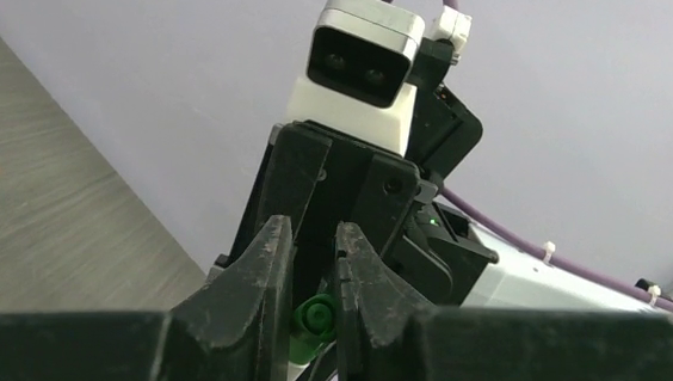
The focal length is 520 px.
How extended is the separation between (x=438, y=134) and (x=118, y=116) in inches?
20.59

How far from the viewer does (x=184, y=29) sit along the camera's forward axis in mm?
656

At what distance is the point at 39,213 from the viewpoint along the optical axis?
0.51m

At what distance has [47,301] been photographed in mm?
445

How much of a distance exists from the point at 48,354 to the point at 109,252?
1.903ft

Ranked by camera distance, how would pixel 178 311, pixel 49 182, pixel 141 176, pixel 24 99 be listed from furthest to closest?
1. pixel 141 176
2. pixel 24 99
3. pixel 49 182
4. pixel 178 311

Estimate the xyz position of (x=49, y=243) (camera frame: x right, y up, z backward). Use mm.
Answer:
(-280, -51, -493)

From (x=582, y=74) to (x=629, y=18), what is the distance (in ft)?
0.28

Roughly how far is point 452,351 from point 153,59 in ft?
2.31

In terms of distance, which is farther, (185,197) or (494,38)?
(185,197)

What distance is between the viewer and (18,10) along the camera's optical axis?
25.87 inches

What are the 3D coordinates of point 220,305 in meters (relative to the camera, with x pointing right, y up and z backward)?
(-0.019, -0.019, -0.085)

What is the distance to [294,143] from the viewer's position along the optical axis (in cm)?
21.3

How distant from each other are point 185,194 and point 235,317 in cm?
65.3

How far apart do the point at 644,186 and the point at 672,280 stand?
0.14m

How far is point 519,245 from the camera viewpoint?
385mm

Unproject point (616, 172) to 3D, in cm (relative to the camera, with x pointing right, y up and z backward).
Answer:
(36.2, 2.4, -67.6)

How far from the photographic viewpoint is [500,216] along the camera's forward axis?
69.5 centimetres

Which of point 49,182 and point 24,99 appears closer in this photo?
point 49,182

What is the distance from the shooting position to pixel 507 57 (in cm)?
64.8

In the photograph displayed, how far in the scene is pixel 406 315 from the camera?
0.268 ft

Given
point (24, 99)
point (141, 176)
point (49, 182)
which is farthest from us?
point (141, 176)
